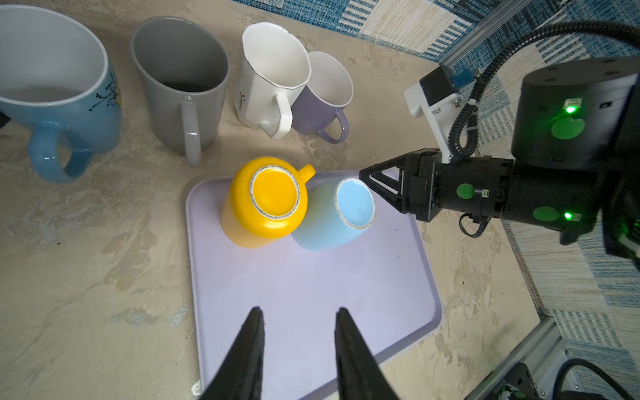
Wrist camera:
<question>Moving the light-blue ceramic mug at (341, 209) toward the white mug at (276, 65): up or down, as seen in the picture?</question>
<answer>Up</answer>
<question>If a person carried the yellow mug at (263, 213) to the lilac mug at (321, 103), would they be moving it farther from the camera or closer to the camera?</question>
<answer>Farther</answer>
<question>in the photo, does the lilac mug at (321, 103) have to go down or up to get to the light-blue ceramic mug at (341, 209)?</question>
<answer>Down</answer>
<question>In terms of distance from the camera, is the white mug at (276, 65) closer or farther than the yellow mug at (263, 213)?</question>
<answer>Farther</answer>
